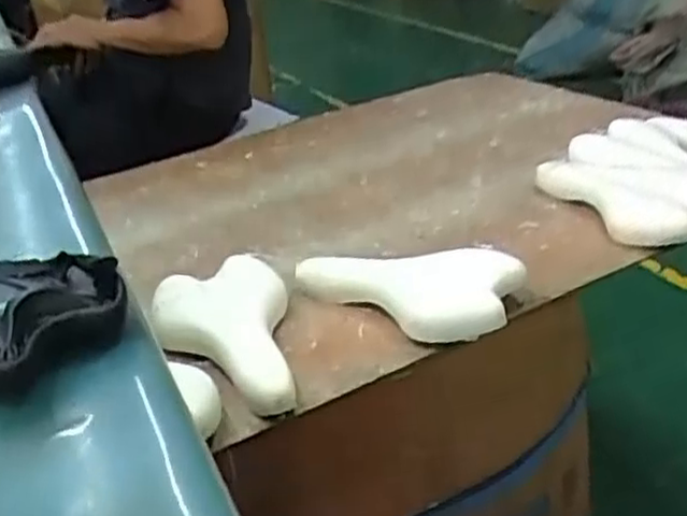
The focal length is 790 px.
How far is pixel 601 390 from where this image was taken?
170.1 cm

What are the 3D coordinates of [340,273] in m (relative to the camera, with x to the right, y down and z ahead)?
(-0.004, 0.019, 0.956)

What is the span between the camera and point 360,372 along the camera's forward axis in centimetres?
83.3

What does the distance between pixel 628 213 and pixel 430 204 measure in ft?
0.965

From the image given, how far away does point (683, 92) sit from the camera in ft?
8.687

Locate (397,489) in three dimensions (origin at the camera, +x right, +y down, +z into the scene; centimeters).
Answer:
(6.6, 28.6, 97.8)

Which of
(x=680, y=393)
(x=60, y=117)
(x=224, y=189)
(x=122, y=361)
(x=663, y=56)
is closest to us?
(x=122, y=361)

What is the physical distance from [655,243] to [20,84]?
1211mm

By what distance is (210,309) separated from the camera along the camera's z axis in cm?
88.9

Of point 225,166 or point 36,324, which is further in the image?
point 225,166

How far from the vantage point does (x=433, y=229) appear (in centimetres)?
114.9

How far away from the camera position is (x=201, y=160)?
60.97 inches

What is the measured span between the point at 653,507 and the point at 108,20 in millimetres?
1641

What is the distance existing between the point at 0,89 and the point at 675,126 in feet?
4.061

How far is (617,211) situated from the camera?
104.3 cm

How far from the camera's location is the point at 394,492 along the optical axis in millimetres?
979

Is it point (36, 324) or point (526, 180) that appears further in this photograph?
point (526, 180)

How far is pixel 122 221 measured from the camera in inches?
50.38

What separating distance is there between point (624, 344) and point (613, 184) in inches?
28.90

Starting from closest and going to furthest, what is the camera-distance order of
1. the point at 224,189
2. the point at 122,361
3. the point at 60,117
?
1. the point at 122,361
2. the point at 224,189
3. the point at 60,117

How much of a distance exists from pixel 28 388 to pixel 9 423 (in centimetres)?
2.8

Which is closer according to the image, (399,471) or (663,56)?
(399,471)

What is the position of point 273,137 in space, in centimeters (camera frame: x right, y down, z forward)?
(-14.1, -24.5, 160.0)
